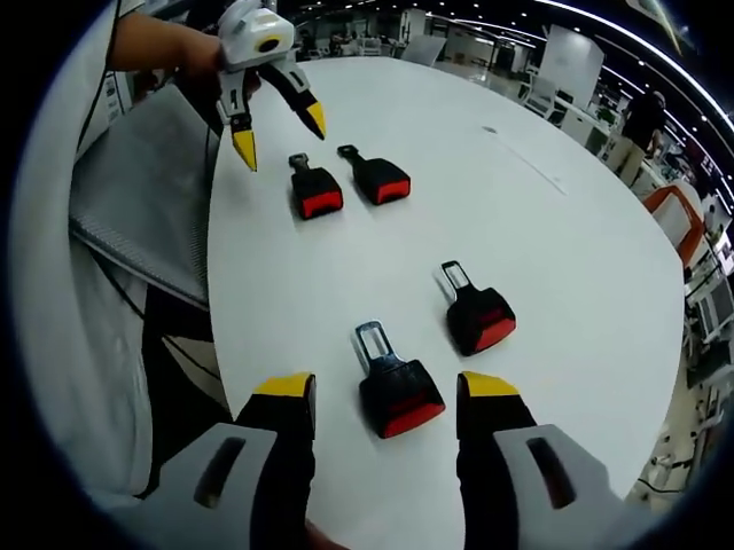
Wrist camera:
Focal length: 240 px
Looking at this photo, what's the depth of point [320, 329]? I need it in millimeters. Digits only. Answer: 201
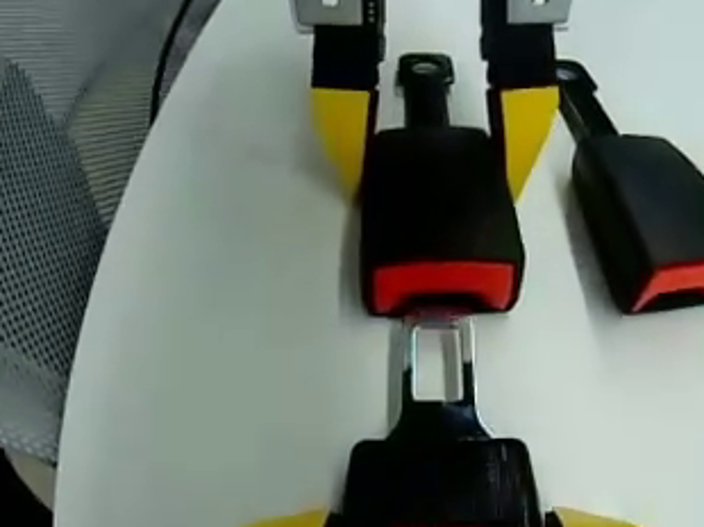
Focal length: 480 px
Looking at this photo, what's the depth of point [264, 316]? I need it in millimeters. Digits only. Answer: 169
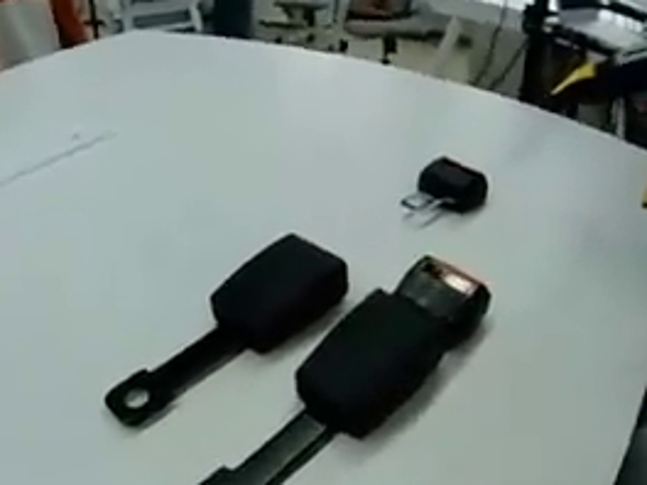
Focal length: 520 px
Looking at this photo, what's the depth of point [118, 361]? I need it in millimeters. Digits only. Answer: 269
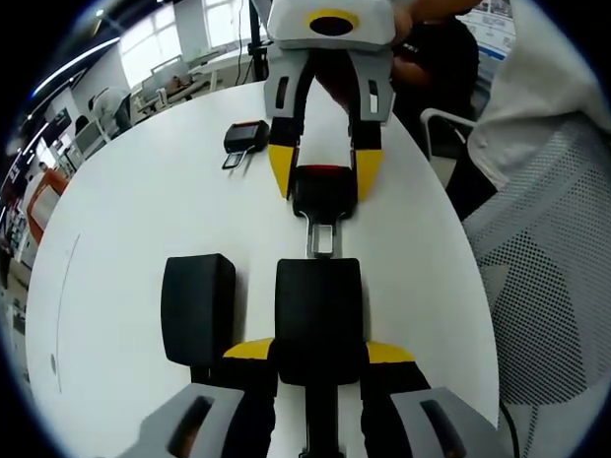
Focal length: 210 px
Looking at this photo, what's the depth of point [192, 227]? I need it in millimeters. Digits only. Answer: 176
